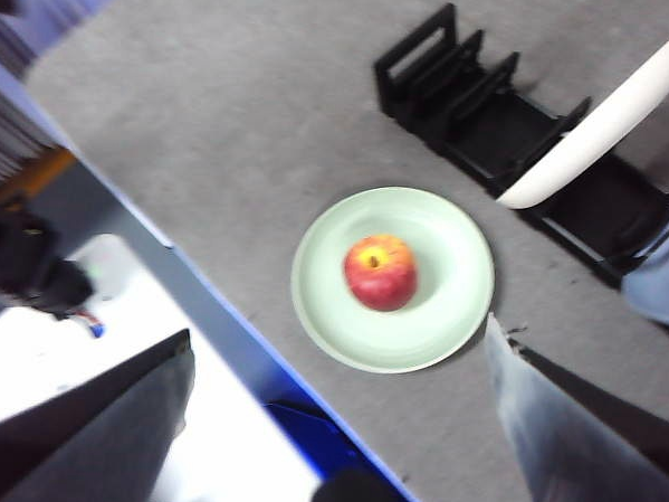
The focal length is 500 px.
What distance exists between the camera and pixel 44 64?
753mm

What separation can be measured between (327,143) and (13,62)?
1178 mm

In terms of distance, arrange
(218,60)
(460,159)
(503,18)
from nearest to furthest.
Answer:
(460,159) < (503,18) < (218,60)

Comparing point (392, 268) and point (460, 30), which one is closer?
point (392, 268)

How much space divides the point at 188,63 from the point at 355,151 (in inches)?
11.41

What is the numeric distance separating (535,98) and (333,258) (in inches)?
11.90

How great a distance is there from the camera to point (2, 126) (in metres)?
1.543

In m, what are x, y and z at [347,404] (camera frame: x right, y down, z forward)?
(0.013, 0.147, 0.487)

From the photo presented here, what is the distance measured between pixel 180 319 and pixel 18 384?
0.188m

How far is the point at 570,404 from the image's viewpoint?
94mm

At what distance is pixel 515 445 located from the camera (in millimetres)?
117

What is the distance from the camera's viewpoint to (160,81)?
2.297 ft

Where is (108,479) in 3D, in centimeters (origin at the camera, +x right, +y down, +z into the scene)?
(-4.1, 4.1, 9.2)

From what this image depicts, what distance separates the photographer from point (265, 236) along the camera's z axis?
57.5 centimetres

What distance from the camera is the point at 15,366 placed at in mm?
563

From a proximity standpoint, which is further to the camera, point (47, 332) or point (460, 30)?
point (460, 30)

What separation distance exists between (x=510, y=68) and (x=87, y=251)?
1.722 ft

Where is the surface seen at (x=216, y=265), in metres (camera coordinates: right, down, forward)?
(-0.133, 0.016, 0.571)

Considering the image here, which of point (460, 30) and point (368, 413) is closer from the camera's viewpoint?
point (368, 413)

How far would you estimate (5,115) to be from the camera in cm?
152.4

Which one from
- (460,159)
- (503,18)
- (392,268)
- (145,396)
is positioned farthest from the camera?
(503,18)

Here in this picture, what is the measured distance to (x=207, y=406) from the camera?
0.510 meters

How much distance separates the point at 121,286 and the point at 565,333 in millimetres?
473
